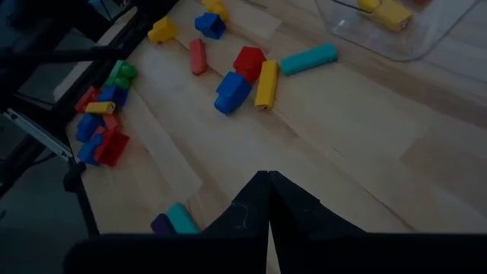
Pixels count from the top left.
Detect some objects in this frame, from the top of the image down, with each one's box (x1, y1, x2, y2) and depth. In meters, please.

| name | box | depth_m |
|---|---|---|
| clear plastic container | [315, 0, 478, 61] | 0.301 |
| yellow block | [368, 0, 412, 32] | 0.309 |
| blue plastic block | [195, 12, 226, 40] | 0.441 |
| yellow block | [148, 17, 177, 43] | 0.518 |
| red block | [189, 39, 208, 75] | 0.439 |
| blue plastic block | [280, 43, 338, 75] | 0.334 |
| red block | [234, 46, 266, 83] | 0.366 |
| yellow block | [254, 60, 279, 110] | 0.354 |
| green block | [105, 60, 138, 89] | 0.522 |
| blue plastic block | [214, 72, 252, 114] | 0.359 |
| blue plastic block | [97, 85, 129, 109] | 0.509 |
| red block | [75, 86, 101, 113] | 0.536 |
| yellow block | [85, 102, 116, 115] | 0.491 |
| blue plastic block | [75, 113, 103, 142] | 0.494 |
| red block | [103, 114, 122, 130] | 0.487 |
| red block | [94, 129, 129, 167] | 0.453 |
| blue plastic block | [78, 134, 103, 166] | 0.457 |
| blue plastic block | [167, 203, 199, 234] | 0.334 |

